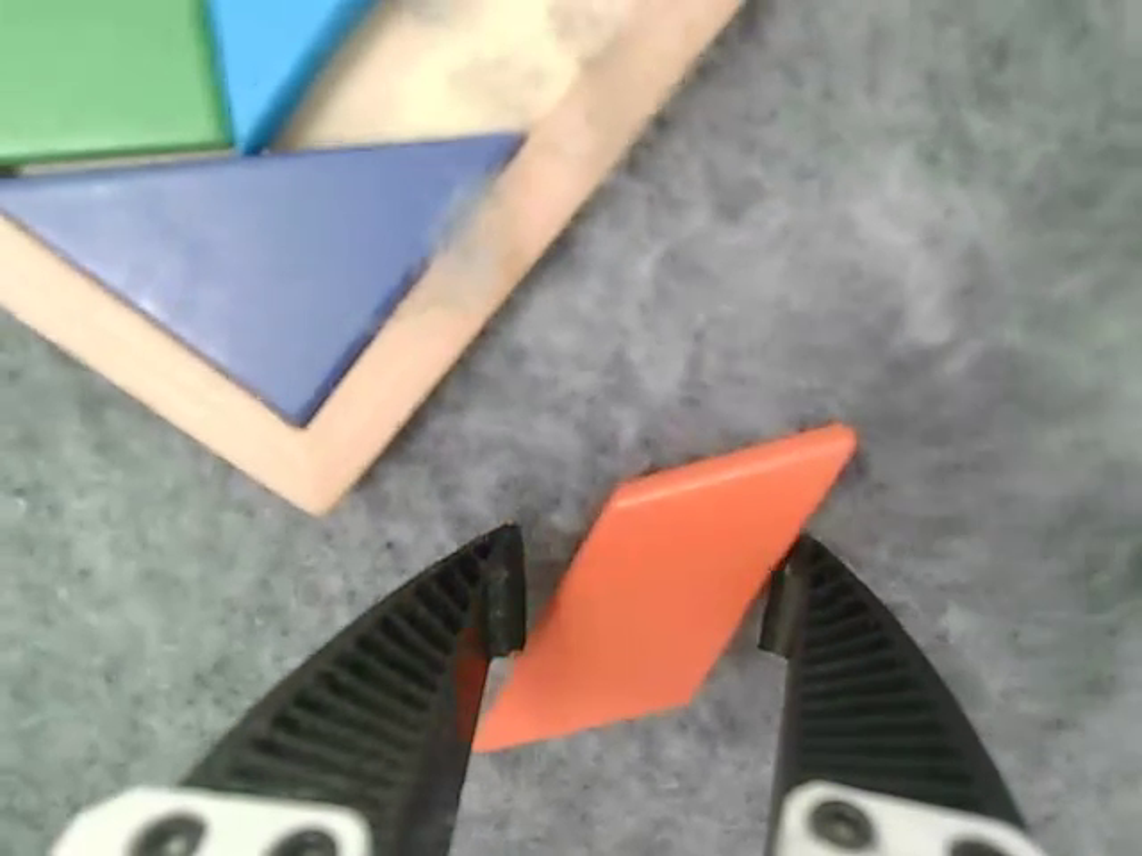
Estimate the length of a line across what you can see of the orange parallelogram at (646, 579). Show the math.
Real size ≈ 2.8 cm
Endpoints: (585, 539), (731, 635)
Size in pixels = √((731 − 585)² + (635 − 539)²) = 175 px
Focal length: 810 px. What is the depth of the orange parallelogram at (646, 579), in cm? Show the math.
Depth = focal length × real size / size in pixels = 810 × 2.8 / 175 = 13.0 cm
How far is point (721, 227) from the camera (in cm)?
11.5
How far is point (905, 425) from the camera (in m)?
0.124
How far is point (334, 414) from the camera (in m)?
0.117
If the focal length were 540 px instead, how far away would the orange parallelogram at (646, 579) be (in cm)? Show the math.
Depth = focal length × real size / size in pixels = 540 × 2.8 / 175 = 8.6 cm
